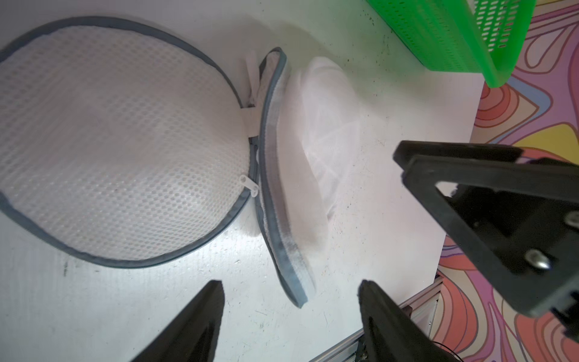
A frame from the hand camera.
How far is the surface at (112,295) from where the picture was taken?
1. 8.6 centimeters 2. 28.5 centimeters 3. 4.7 centimeters 4. 15.6 centimeters
4
What's the distance from my viewpoint to the surface at (295,331)?
1. 28.6 centimeters 2. 46.7 centimeters 3. 76.1 centimeters
1
Which object lies further away from the lens, the surface at (376,124) or the surface at (106,86)?
1. the surface at (376,124) 2. the surface at (106,86)
1
I'm wondering how far the surface at (106,86) is from the surface at (376,124).
1. 12.8 centimeters 2. 19.4 centimeters 3. 29.4 centimeters 4. 44.5 centimeters
3
The surface at (295,331) from the surface at (97,23), distance?
1. 155.1 centimeters 2. 35.6 centimeters 3. 95.0 centimeters 4. 58.1 centimeters
2
What distance separates the surface at (141,221) from the camera?
1. 27.1 centimeters 2. 8.5 centimeters 3. 15.1 centimeters
3
For this image, determine the depth of the surface at (179,64).
1. 15.0 centimeters 2. 22.6 centimeters
1
Estimate depth: the surface at (97,23).
1. 12.3 centimeters 2. 4.0 centimeters 3. 7.0 centimeters 4. 21.6 centimeters
1
